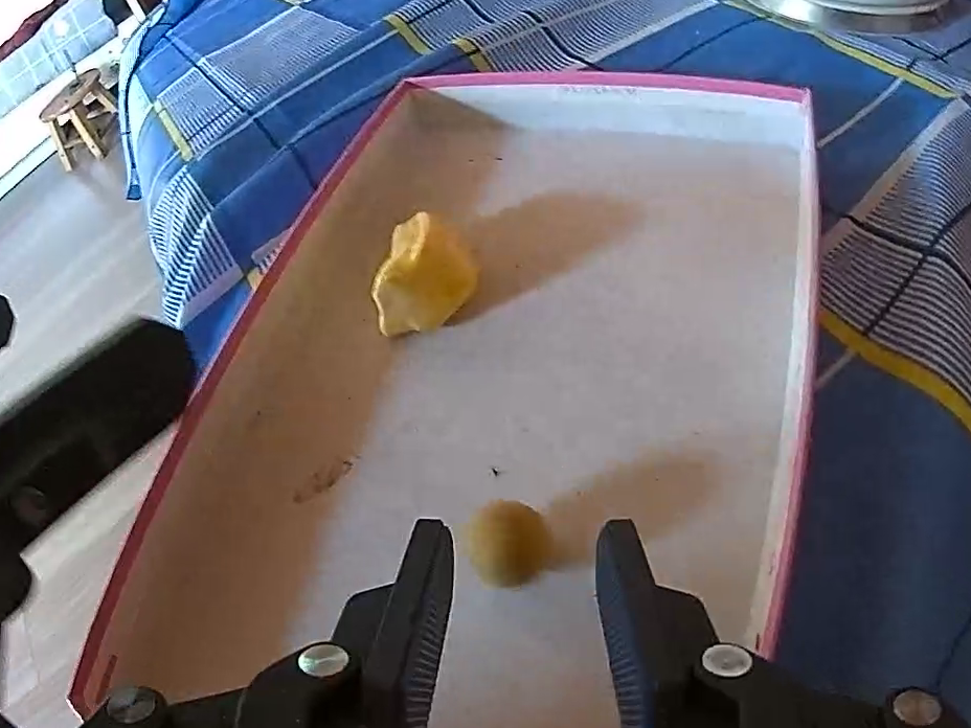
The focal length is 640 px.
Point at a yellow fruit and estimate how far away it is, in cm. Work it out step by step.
Pixel: (429, 275)
Endpoints: (379, 316), (459, 236)
Apparent size = sqrt((459 - 379)**2 + (316 - 236)**2) = 113 px
True size ~ 3.8 cm
Depth = focal length * true size / apparent size = 640 * 3.8 / 113 = 21.5 cm
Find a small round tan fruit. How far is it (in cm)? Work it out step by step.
Pixel: (511, 544)
Endpoints: (488, 503), (527, 581)
Apparent size = sqrt((527 - 488)**2 + (581 - 503)**2) = 87 px
True size ~ 2.4 cm
Depth = focal length * true size / apparent size = 640 * 2.4 / 87 = 17.7 cm
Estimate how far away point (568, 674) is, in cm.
15.3
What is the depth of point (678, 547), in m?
0.166
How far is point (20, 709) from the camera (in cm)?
68.0
